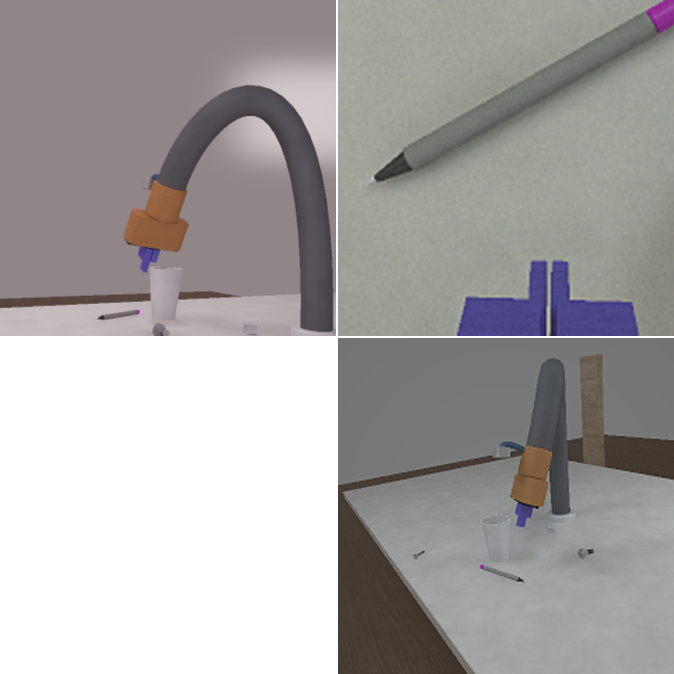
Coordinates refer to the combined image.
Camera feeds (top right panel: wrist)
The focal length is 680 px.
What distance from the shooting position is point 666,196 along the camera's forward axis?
0.828 feet

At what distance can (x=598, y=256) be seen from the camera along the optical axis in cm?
25.6

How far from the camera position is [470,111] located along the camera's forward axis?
0.258 meters

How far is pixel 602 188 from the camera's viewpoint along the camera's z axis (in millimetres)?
257
